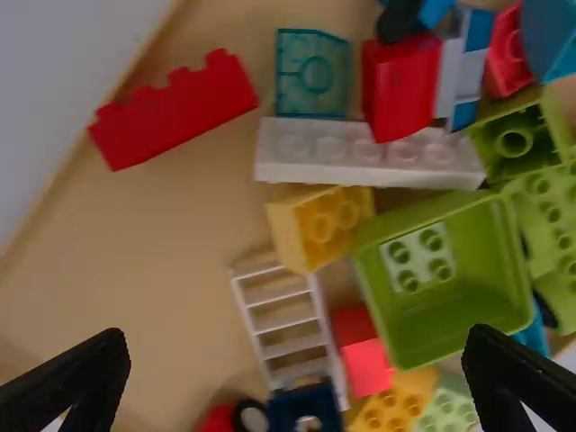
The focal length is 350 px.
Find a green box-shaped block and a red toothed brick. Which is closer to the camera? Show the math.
Green box-shaped block: at (449, 278), depth ≈ 16.7 cm
Red toothed brick: at (175, 112), depth ≈ 13.4 cm
Compare the depths: 13.4 < 16.7
Closer: red toothed brick
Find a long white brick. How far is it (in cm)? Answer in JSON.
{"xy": [369, 155], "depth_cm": 14.8}
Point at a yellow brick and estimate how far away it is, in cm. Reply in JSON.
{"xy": [314, 229], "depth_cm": 15.1}
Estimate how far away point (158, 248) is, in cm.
18.3
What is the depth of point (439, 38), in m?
0.134
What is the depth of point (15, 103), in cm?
16.1
